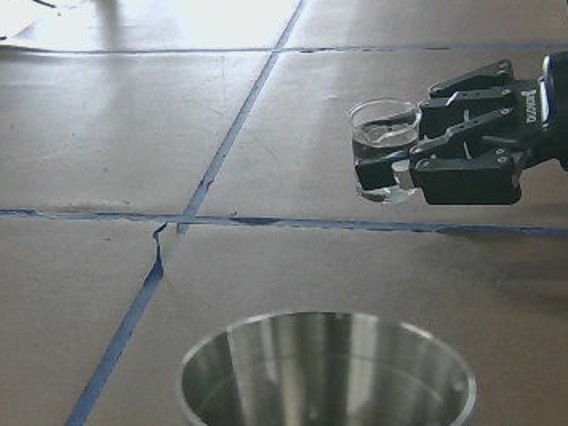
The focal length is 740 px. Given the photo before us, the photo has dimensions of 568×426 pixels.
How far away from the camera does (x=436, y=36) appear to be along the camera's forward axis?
930 mm

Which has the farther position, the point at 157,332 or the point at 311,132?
the point at 311,132

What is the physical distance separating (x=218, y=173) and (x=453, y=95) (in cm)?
22.5

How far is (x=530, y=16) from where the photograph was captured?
96.5 centimetres

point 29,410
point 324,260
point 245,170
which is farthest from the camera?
point 245,170

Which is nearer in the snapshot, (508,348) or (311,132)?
(508,348)

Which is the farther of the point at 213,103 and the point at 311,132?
the point at 213,103

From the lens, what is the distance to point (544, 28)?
0.924 m

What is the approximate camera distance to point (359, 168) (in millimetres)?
514

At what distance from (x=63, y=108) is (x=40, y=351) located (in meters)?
0.411

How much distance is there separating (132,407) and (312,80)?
1.643 feet

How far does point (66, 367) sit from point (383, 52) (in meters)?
0.586

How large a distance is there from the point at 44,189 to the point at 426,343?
1.684 feet

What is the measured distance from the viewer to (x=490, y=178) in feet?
1.523

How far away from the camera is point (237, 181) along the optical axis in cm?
63.5

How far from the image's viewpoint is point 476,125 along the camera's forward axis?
46.9 centimetres

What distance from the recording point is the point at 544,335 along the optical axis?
1.451 feet

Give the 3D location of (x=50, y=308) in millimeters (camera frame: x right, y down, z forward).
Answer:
(-158, 64, 496)

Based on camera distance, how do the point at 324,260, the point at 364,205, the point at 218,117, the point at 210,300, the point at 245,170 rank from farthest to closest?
the point at 218,117 > the point at 245,170 > the point at 364,205 > the point at 324,260 > the point at 210,300

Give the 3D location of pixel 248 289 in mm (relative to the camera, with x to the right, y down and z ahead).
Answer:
(-24, 52, 502)

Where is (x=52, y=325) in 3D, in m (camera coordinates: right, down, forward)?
(-0.152, 0.074, 0.481)

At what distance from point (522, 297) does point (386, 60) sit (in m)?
0.460

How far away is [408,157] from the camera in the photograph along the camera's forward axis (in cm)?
49.6
